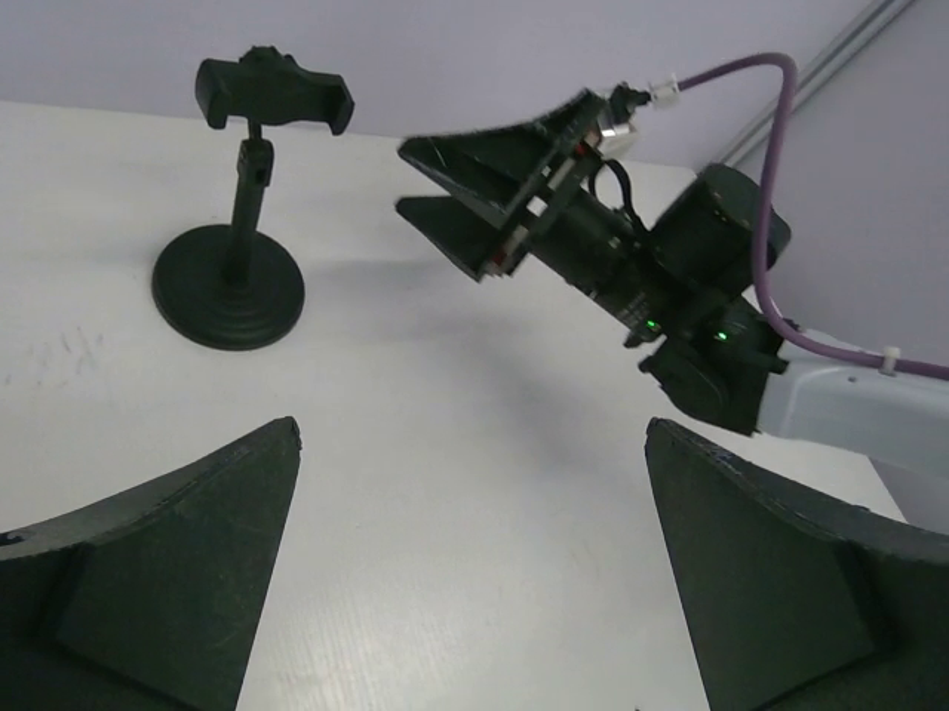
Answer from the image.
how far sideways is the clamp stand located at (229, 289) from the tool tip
Estimate: 18.9 centimeters left.
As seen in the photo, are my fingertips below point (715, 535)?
No.
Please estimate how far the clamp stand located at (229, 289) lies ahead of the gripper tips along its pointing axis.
Around 24.4 centimeters to go.
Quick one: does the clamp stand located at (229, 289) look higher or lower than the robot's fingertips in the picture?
In the picture, the clamp stand located at (229, 289) appears higher than the robot's fingertips.
